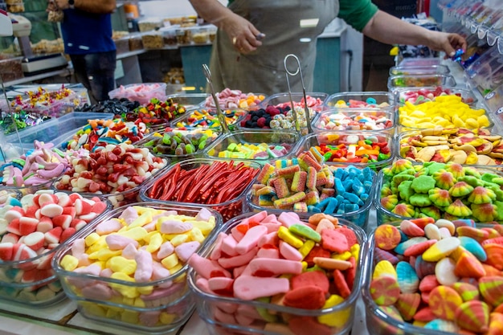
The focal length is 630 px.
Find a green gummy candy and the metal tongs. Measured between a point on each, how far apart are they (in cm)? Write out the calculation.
Green gummy candy: at (305, 232), depth ≈ 93.6 cm
Metal tongs: at (303, 92), depth ≈ 158.2 cm
Gap across the image ≈ 29.0 cm
Depth gap = 158.2 - 93.6 = 64.6 cm
Total distance = √(gap across the image² + depth gap²) = √(29.0² + 64.6²) = 70.8 cm
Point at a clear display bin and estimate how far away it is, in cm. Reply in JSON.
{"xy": [204, 185], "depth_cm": 120.4}
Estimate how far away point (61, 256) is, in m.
1.018
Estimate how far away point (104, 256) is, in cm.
99.7
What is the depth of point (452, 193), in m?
1.028
